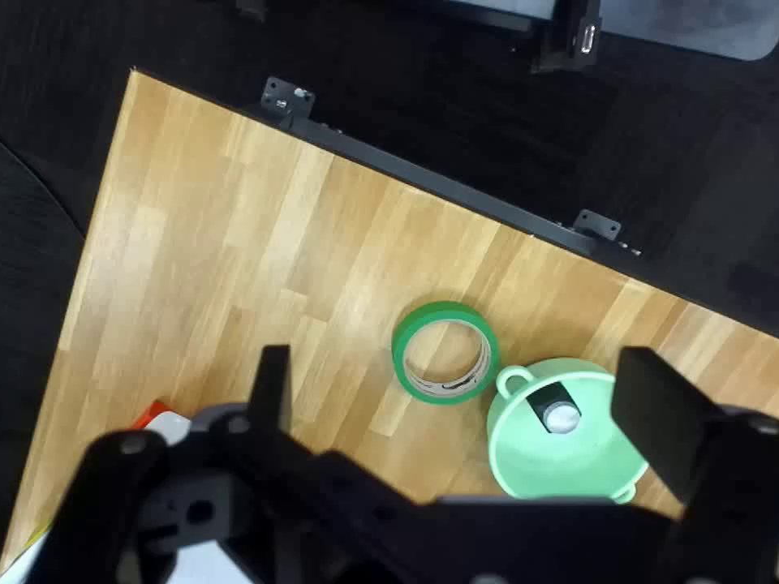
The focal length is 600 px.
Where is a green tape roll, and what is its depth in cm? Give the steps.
Location: (459, 390)
Opposite edges: (437, 302), (454, 403)
Size in the image = √((454 - 437)² + (403 - 302)²) = 102 px
Real size ≈ 10.2 cm
Depth = focal length · real size / size in the image = 600 · 10.2 / 102 = 60.0 cm
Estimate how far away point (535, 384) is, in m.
0.538
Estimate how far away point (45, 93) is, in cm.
127.1
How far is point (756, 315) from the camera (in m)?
1.416
